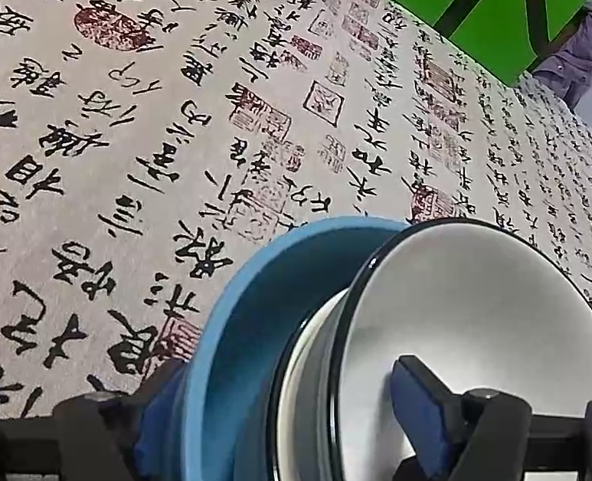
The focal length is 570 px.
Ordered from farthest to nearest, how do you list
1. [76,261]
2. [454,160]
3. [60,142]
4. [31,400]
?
[454,160], [60,142], [76,261], [31,400]

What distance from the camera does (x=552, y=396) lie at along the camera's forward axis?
0.159 meters

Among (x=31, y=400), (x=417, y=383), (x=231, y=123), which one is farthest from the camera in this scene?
(x=231, y=123)

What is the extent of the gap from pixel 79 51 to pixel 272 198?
11.7 centimetres

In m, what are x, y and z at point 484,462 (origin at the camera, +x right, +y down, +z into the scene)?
(0.028, 0.033, 0.077)

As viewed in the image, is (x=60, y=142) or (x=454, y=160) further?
(x=454, y=160)

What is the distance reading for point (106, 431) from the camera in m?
0.085

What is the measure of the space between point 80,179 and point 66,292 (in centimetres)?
4.9

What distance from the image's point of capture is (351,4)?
0.484 m

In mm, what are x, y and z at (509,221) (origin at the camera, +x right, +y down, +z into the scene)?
(151, -13, 386)

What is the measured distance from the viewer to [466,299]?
0.156m

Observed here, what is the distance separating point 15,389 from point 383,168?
23.8cm

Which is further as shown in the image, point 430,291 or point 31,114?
point 31,114

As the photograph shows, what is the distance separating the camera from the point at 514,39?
1.876 ft

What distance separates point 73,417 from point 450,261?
100 mm

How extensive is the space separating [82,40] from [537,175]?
0.392m

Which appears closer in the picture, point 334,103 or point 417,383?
point 417,383

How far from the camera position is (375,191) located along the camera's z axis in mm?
311

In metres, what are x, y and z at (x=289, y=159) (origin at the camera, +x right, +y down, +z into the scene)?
(-0.003, -0.040, 0.284)

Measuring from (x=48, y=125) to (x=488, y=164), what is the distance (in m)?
0.329

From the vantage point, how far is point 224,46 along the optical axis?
12.47 inches

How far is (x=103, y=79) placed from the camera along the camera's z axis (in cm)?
24.7

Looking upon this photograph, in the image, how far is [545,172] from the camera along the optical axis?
494 millimetres
